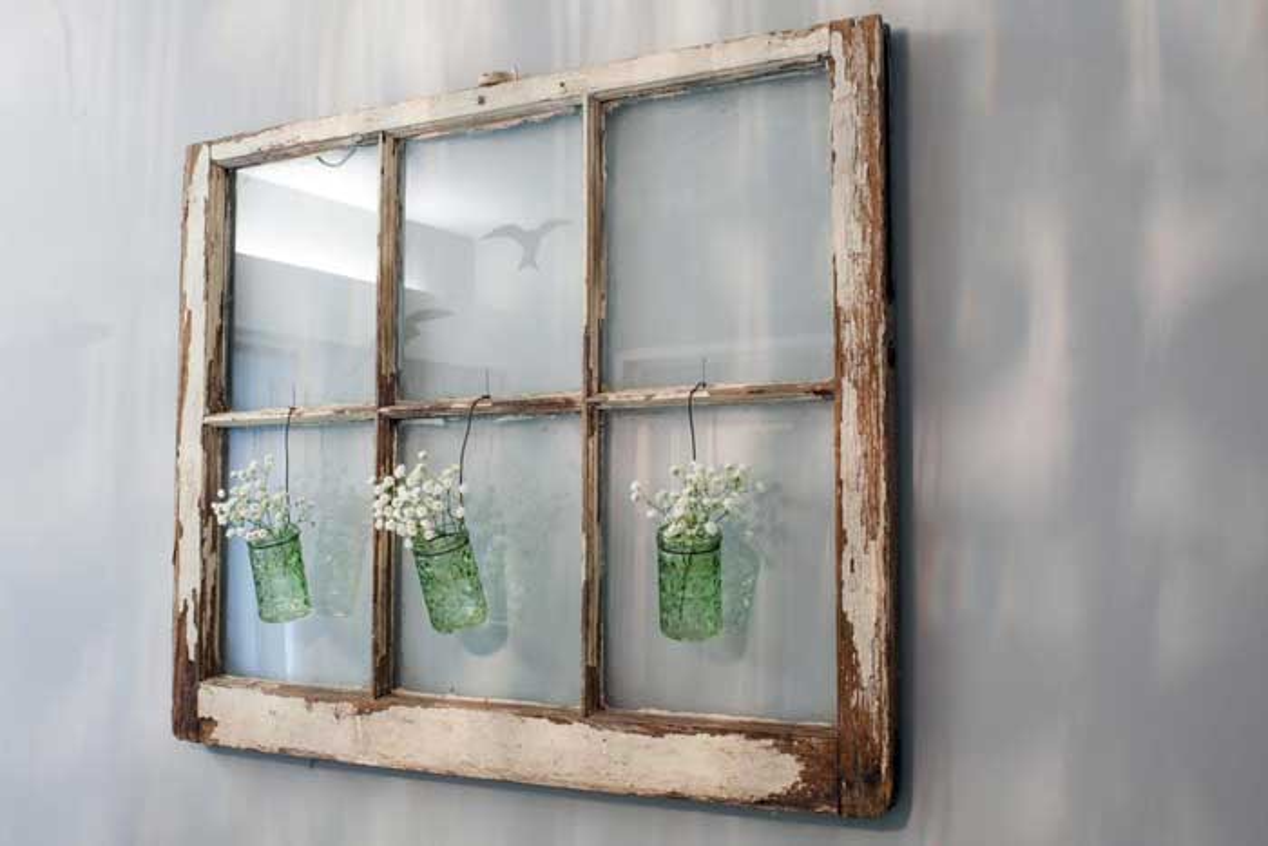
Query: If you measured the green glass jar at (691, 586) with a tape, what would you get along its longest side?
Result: close to 0.09 m
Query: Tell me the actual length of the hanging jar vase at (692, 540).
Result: Around 0.22 m long.
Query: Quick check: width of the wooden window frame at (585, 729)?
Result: That'd be about 0.74 m.
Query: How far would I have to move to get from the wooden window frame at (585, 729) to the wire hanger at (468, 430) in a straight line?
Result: Approximately 0.30 m.
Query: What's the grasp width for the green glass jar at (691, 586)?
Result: Maybe 0.05 m.
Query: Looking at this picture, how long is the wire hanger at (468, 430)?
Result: Maybe 0.13 m.
